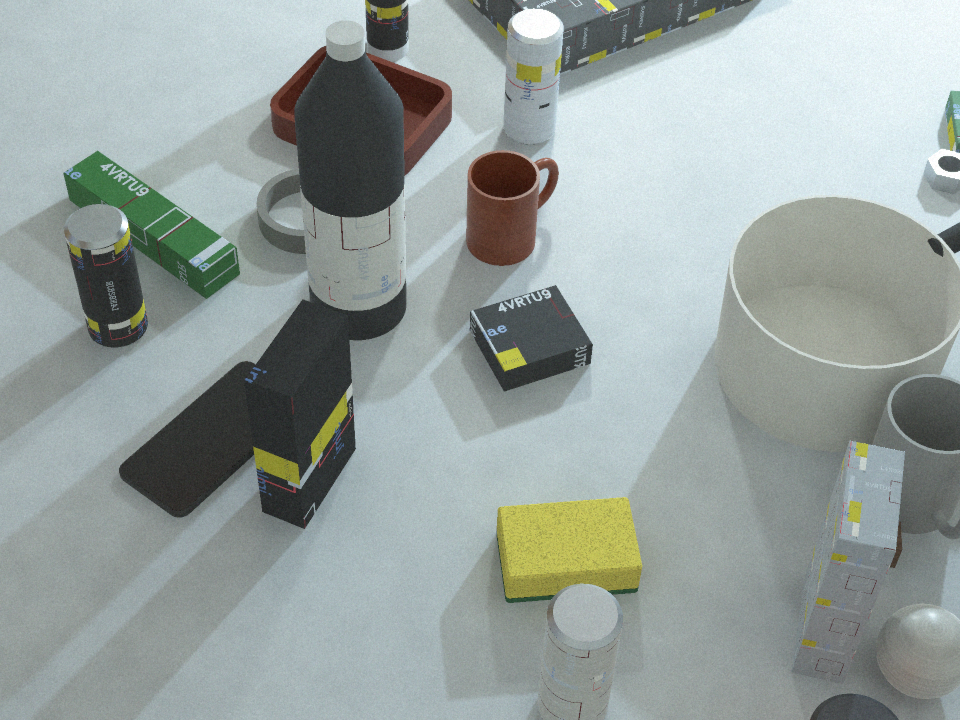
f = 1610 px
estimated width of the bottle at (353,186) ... 0.09 m.
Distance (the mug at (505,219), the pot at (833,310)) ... 0.31 m.
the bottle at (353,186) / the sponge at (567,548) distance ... 0.34 m.
